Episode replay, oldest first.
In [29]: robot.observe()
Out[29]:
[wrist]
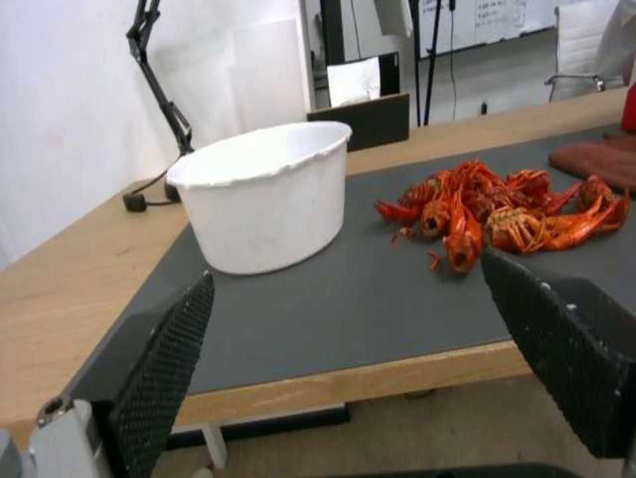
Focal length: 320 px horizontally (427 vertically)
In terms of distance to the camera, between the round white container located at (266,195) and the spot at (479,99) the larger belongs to the spot at (479,99).
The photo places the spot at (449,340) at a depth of 9.4 inches.
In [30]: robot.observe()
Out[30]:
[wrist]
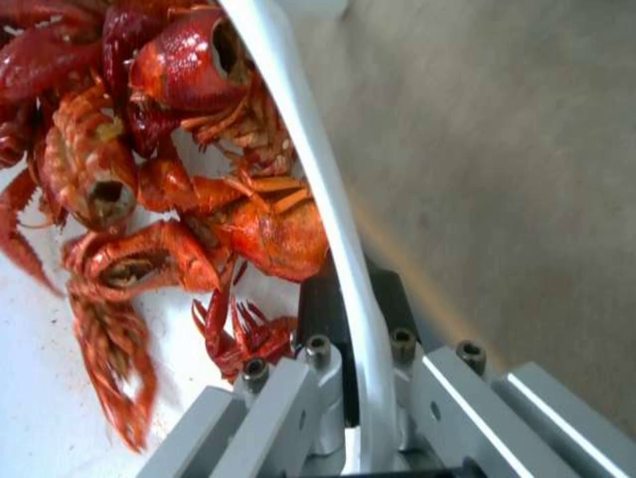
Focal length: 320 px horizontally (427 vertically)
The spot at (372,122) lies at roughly 39.9 inches from the camera.
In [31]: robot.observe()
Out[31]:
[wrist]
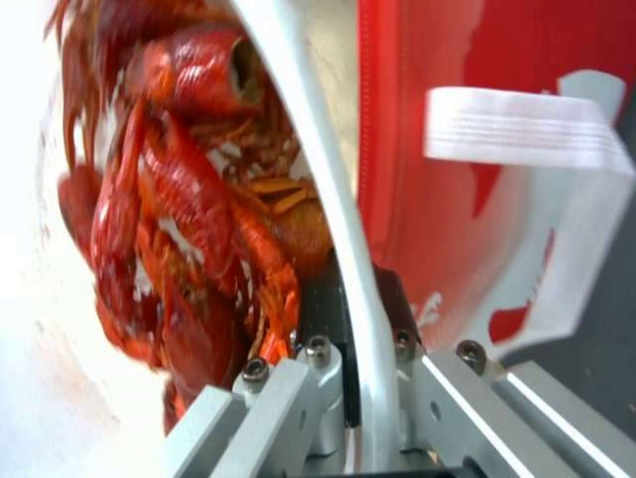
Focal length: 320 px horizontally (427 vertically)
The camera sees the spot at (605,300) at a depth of 12.1 inches.
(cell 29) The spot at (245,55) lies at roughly 29.9 inches from the camera.
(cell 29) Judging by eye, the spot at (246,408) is 9.9 inches from the camera.
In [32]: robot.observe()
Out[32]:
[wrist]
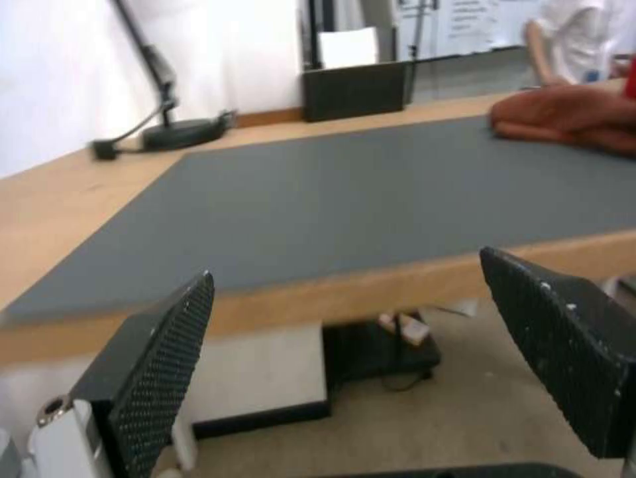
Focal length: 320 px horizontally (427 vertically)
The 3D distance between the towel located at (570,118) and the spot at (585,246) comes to 8.4 inches.
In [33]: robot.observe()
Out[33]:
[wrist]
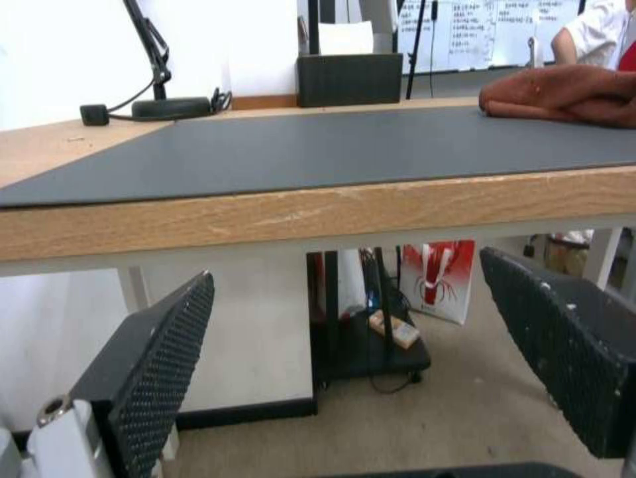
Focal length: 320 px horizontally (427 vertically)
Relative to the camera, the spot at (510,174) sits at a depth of 7.6 inches.
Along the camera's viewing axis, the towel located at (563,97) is 13.6 inches out.
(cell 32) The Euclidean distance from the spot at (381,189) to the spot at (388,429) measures 32.3 inches.
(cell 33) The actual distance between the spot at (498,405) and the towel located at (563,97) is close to 35.7 inches.
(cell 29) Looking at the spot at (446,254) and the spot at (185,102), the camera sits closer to the spot at (446,254).
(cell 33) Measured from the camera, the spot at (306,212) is 7.3 inches away.
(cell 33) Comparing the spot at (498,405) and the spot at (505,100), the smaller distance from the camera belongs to the spot at (505,100).
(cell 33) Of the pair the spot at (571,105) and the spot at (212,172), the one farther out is the spot at (571,105).
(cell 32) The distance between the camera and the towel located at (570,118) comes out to 13.8 inches.
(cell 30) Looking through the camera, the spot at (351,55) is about 40.8 inches away.
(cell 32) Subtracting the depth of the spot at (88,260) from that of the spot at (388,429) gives 28.6 inches.
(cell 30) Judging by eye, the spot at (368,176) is 40.7 inches from the camera.
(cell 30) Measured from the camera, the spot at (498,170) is 32.2 inches away.
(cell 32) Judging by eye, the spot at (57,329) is 7.4 inches from the camera.
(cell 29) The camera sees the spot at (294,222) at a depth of 13.7 inches.
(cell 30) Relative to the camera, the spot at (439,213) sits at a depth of 35.8 inches.
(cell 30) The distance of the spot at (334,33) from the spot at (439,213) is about 22.0 inches.
